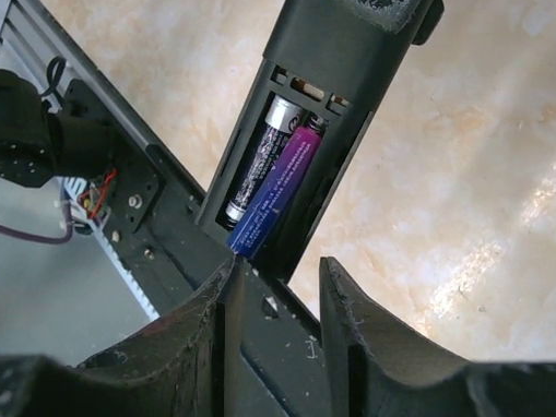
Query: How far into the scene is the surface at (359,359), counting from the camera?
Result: 7.4 cm
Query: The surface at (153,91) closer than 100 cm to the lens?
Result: Yes
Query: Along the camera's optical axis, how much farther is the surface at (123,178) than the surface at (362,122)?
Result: 34.6 cm
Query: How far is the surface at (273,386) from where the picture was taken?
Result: 37.9 cm
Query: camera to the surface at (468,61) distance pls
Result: 29.1 cm
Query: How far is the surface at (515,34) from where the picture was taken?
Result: 27.5 cm
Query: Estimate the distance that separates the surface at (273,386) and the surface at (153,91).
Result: 30.1 cm
